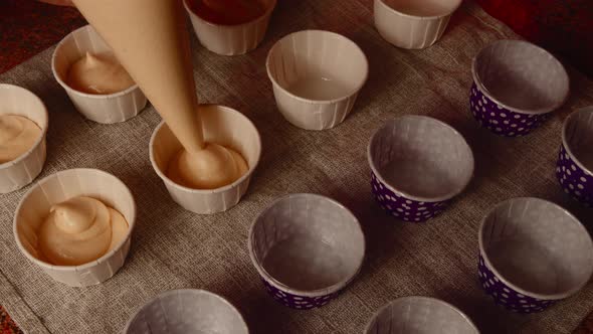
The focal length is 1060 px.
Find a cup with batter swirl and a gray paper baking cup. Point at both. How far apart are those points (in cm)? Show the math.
Cup with batter swirl: at (76, 225), depth ≈ 54.1 cm
Gray paper baking cup: at (306, 248), depth ≈ 56.2 cm
Difference across the image ≈ 11.8 cm
Depth difference = 56.2 − 54.1 = 2.1 cm
Total distance = √(difference across the image² + depth difference²) = √(11.8² + 2.1²) = 12.0 cm
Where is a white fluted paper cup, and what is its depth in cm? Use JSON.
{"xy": [65, 192], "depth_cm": 56.1}
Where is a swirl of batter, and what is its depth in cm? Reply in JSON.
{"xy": [80, 231], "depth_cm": 54.5}
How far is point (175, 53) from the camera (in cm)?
47.7
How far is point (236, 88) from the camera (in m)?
0.62
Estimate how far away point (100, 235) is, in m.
0.55
